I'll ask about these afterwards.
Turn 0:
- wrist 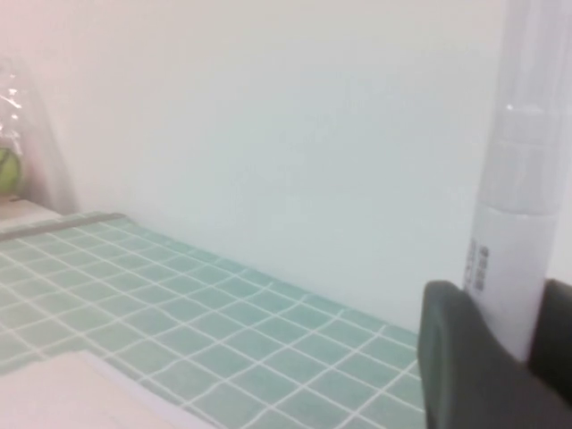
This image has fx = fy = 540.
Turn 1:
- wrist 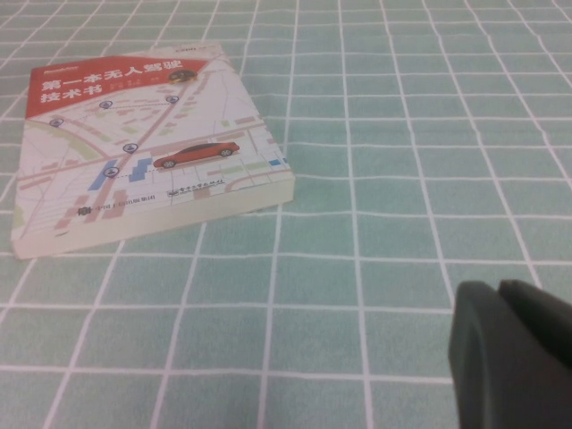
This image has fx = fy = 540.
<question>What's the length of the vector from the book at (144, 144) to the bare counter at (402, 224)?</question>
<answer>201 mm</answer>
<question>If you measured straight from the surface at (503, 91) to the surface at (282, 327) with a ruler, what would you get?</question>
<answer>321 mm</answer>
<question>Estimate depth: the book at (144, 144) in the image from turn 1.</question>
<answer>410 mm</answer>
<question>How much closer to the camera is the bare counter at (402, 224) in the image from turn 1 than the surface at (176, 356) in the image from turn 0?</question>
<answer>119 mm</answer>
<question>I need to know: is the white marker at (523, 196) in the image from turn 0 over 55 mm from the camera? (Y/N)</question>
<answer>Y</answer>
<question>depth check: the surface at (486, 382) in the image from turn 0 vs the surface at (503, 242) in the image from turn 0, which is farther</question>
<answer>the surface at (503, 242) in the image from turn 0</answer>
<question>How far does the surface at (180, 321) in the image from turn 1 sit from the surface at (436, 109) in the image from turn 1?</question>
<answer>289 mm</answer>
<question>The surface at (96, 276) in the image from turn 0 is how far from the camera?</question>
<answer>613 mm</answer>
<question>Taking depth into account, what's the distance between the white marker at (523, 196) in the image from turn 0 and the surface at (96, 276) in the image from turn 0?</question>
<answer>578 mm</answer>
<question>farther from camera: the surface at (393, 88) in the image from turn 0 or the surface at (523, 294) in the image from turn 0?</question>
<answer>the surface at (393, 88) in the image from turn 0</answer>
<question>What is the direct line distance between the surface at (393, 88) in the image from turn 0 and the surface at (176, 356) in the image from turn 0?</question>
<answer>306 mm</answer>
